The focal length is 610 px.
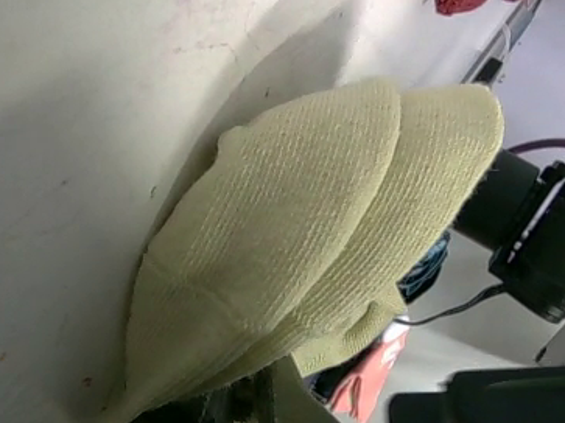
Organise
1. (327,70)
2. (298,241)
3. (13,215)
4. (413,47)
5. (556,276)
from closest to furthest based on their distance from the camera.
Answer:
(13,215), (298,241), (327,70), (413,47), (556,276)

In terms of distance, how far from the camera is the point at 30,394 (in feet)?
0.266

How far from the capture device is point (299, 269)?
0.081m

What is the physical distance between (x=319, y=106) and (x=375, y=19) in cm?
5.3

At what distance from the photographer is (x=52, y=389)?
0.284 feet

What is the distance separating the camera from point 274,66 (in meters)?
0.100

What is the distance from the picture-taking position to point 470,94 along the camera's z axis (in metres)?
0.103

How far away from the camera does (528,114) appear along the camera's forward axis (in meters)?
0.692

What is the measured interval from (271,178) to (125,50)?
30 mm

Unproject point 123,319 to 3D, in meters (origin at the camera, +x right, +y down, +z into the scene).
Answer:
(-0.026, 0.018, 0.098)

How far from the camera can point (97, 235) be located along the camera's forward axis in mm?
76

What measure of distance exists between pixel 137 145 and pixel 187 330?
0.028 m

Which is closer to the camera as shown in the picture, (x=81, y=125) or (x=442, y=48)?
(x=81, y=125)

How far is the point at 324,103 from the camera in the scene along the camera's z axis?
3.72 inches

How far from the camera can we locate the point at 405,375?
1.239 metres

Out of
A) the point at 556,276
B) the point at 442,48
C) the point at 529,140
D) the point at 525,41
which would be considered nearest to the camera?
the point at 442,48

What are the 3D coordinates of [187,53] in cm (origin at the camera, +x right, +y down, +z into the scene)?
(-1.1, -1.8, 7.3)

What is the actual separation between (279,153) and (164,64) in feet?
0.077

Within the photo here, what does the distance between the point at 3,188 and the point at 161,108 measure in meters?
0.024

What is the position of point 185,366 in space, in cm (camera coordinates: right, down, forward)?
(-1.4, 2.3, 8.8)

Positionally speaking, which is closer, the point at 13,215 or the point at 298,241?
the point at 13,215

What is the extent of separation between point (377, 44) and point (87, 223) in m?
0.100
